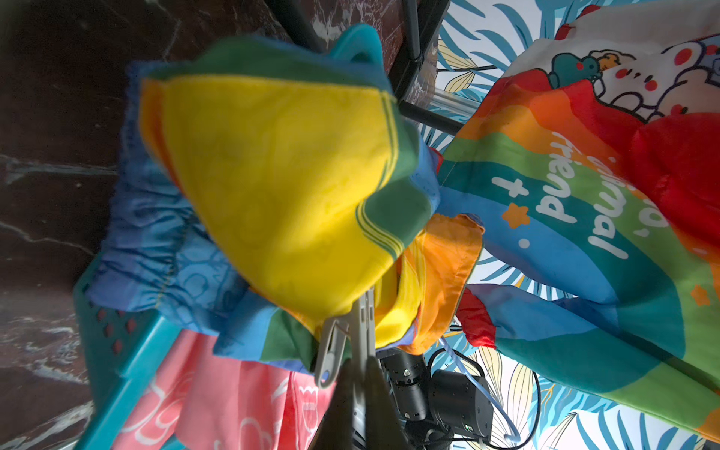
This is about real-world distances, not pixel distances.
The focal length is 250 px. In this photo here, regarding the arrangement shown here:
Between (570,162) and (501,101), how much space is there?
0.097 m

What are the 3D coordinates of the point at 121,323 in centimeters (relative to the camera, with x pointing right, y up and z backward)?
(-11.9, -4.7, -12.6)

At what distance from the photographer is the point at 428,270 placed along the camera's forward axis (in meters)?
0.151

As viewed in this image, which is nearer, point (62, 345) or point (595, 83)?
point (62, 345)

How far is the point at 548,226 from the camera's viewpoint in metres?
0.230

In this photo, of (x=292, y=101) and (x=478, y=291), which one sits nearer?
(x=292, y=101)

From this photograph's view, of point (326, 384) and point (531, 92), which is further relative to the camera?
point (531, 92)

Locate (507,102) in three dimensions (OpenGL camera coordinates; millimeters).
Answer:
(165, 127, -281)

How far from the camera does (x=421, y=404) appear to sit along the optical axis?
1.051 feet

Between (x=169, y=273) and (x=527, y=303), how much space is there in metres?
0.263

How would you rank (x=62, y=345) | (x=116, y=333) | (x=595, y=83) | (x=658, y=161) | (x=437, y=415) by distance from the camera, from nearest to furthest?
(x=116, y=333), (x=62, y=345), (x=658, y=161), (x=595, y=83), (x=437, y=415)

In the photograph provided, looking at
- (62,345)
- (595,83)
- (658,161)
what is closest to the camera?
(62,345)

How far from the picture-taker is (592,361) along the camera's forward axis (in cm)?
19.5

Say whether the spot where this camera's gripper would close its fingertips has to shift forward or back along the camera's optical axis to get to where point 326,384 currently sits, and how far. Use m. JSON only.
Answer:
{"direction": "back", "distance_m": 0.017}

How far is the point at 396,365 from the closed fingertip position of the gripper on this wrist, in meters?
0.270

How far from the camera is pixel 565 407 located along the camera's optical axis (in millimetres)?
667

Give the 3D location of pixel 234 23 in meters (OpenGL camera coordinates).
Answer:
(-0.089, 0.133, -0.179)

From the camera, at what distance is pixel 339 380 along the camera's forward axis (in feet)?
0.250

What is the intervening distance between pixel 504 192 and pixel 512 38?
517 mm

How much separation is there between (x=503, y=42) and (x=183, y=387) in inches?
30.59

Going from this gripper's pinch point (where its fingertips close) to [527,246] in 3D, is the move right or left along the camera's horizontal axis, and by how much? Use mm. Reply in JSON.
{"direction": "right", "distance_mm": 158}

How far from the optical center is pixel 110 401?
0.318 ft

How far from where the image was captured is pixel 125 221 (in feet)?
0.266

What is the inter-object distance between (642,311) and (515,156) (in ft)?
0.513

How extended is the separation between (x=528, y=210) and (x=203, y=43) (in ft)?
0.950

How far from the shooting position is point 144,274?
85 millimetres

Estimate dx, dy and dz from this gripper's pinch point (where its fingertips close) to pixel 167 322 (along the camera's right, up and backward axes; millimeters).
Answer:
(-78, 13, -7)
